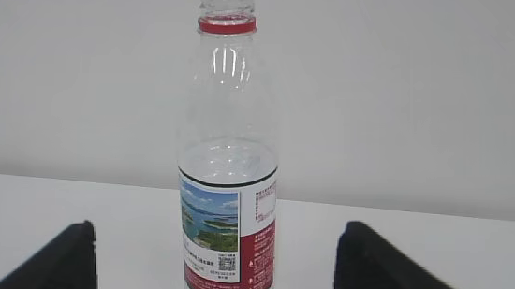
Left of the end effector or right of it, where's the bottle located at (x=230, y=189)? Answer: right
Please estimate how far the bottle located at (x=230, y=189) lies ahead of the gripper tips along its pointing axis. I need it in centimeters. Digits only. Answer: 12.8
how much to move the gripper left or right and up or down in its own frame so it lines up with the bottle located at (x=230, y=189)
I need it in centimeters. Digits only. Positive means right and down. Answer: 1.3, 6.0
